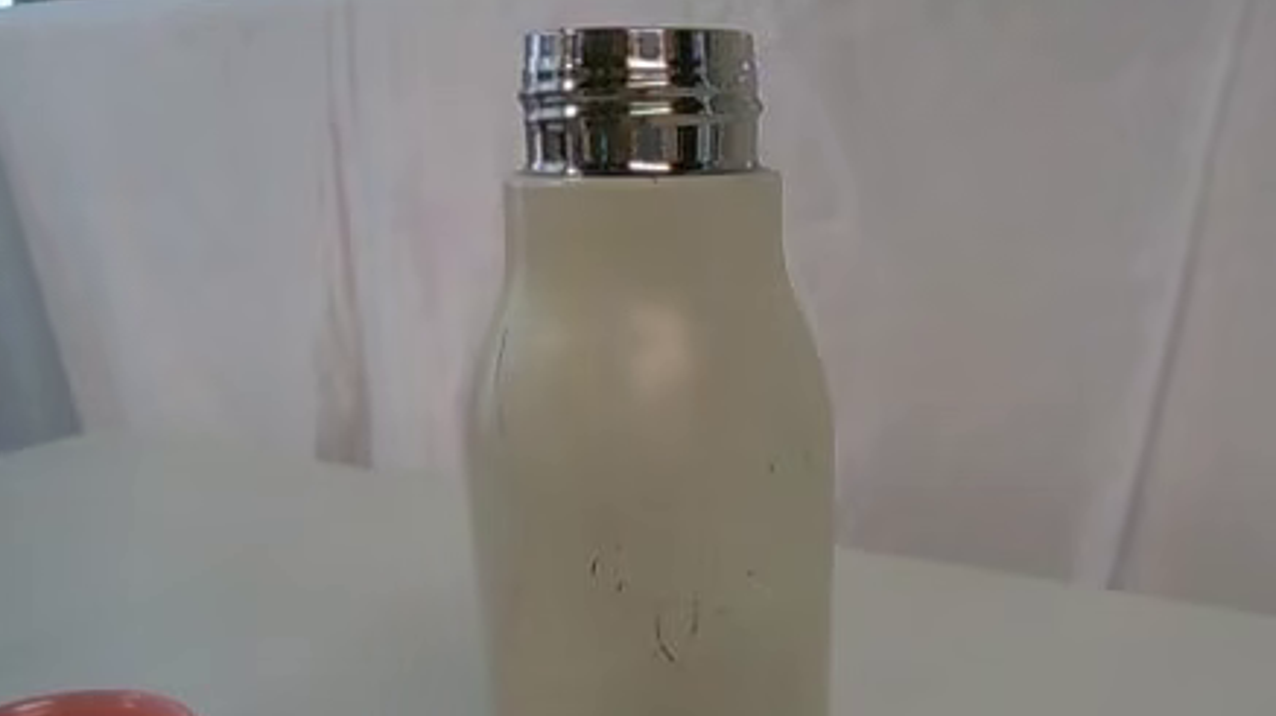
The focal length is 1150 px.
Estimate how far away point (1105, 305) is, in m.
0.555
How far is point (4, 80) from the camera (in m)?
0.888
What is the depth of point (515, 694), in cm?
18.6
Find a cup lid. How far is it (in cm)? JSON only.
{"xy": [638, 103], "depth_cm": 16.4}
